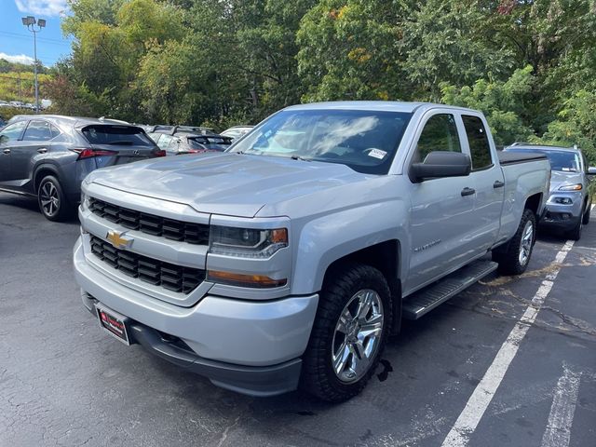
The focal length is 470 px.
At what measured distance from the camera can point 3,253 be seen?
19.0 ft

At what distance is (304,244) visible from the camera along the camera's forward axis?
8.16ft

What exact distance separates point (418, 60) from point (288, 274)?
16.9 metres

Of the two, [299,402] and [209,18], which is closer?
[299,402]

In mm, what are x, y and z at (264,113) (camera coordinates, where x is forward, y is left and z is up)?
(27953, 2019, 6554)

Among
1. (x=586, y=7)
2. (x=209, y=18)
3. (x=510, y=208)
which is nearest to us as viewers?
(x=510, y=208)

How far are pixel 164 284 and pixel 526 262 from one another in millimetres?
5231

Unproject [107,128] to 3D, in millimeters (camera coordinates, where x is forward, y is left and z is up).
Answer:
(7621, 3084, 1546)

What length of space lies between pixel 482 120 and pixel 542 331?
7.25ft

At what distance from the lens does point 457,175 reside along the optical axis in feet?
11.2

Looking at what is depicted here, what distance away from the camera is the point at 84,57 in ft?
91.5

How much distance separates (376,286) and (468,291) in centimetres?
280

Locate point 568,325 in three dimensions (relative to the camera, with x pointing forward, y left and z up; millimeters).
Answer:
(4555, -2618, -987)

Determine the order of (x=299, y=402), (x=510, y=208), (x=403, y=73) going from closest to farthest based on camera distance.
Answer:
(x=299, y=402) → (x=510, y=208) → (x=403, y=73)

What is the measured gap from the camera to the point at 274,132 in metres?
4.29

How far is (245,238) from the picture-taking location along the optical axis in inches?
94.1

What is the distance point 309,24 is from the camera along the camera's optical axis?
1983cm

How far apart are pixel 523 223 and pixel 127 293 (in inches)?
192

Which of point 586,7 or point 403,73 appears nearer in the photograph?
point 586,7

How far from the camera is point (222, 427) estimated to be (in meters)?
2.74

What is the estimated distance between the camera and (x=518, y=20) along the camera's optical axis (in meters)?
19.2

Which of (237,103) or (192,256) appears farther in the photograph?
(237,103)

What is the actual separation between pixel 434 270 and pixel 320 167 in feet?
4.47
